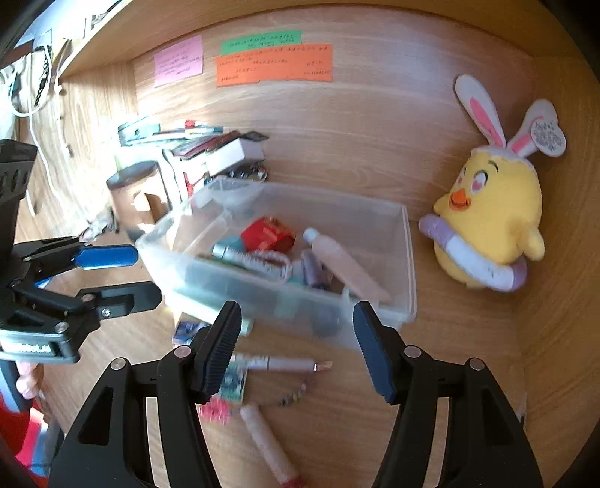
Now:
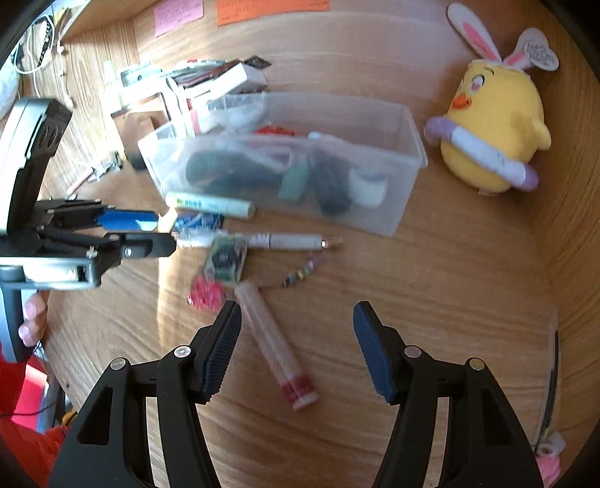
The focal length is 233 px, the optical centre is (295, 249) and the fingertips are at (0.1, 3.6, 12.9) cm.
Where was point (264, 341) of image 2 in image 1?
[267, 453]
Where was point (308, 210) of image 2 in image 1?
[302, 332]
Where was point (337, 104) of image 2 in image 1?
[334, 201]
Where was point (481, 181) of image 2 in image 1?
[470, 282]
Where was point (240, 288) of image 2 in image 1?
[244, 408]
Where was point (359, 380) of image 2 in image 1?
[341, 476]
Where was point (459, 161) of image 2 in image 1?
[451, 266]
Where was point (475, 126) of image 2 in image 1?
[471, 232]
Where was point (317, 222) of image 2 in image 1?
[309, 341]
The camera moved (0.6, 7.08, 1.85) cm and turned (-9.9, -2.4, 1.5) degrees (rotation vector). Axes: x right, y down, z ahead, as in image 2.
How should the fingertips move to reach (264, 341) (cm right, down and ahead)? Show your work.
Match in image 1: (267, 453)
Lens distortion: too large to triangulate
Depth by eye ≈ 12.0 cm
Right of the camera ≈ -1.7 cm
Down from the camera ≈ 5.1 cm
From the fingertips = (right, down, depth) - fingertips = (-1.7, 5.1, 12.0) - (0.1, 3.6, 12.9) = (-1.8, 1.5, -0.9) cm
Would closing now pinch that exact spot? maybe
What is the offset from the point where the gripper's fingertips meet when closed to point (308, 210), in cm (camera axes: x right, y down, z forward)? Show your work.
Match in image 1: (302, 332)
Lens distortion: small
Corrected for the turn = (302, 332) rotated by (9.9, 2.4, -1.5) degrees = (313, 289)
Disparity in y = 289 - 210 = 79 px
Pixels from centre = 289 - 249 = 40 px
Depth = (focal length × move down - pixels from centre × move ahead) / disparity = (233 × 7.08 - 40 × 1.85) / 79 = (1649.64 - 74) / 79 = 1575.64 / 79 = 19.9 cm
Right of the camera = (x - centre x) × depth / focal length = (308 - 295) × 19.9 / 233 = 1.1 cm
Down from the camera = (y - centre y) × depth / focal length = (210 - 249) × 19.9 / 233 = -3.3 cm
From the fingertips = (right, down, depth) - fingertips = (1.1, -3.3, 19.9) - (0.1, 3.6, 12.9) = (1.0, -6.9, 7.0) cm
Would closing now pinch that exact spot? no
